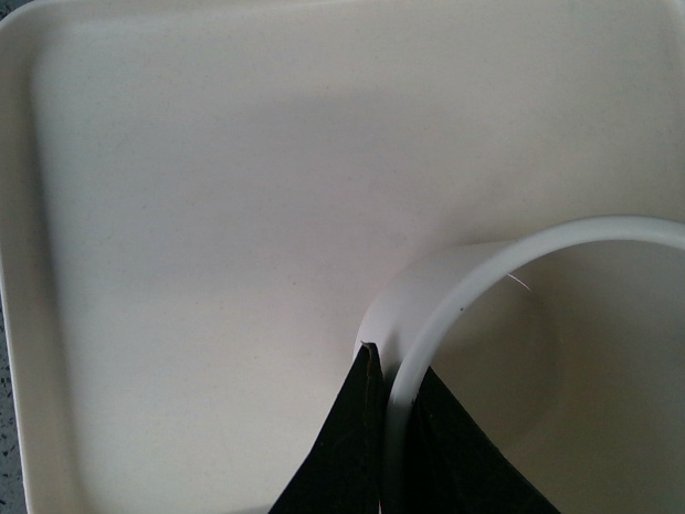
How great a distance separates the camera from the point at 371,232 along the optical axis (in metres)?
0.175

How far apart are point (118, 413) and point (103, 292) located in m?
0.046

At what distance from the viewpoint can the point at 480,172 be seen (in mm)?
180

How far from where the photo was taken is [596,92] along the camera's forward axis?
0.611 feet

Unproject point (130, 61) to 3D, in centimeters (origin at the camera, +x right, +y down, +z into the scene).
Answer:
(-8.4, -7.8, 17.6)

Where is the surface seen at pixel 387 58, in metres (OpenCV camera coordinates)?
(0.018, -0.082, 0.182)

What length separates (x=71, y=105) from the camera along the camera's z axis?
0.173m

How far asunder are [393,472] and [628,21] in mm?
212

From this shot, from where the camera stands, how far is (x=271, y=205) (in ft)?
0.571

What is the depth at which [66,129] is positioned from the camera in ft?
0.564

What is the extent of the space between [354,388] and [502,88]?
0.154 meters

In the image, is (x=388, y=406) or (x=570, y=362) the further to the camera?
(x=570, y=362)

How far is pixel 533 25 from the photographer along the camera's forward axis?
18.8 centimetres

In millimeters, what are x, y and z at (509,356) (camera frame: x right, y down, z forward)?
(64, 38, 168)

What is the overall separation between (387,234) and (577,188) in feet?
0.268

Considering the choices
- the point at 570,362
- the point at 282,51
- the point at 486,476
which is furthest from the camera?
the point at 282,51

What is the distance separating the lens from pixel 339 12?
183 mm

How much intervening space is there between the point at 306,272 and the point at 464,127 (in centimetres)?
8.8

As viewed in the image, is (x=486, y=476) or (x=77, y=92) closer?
(x=486, y=476)

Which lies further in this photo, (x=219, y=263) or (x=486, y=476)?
(x=219, y=263)

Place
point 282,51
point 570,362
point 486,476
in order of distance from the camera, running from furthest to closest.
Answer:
point 282,51 > point 570,362 > point 486,476

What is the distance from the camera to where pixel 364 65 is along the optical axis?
18.1cm
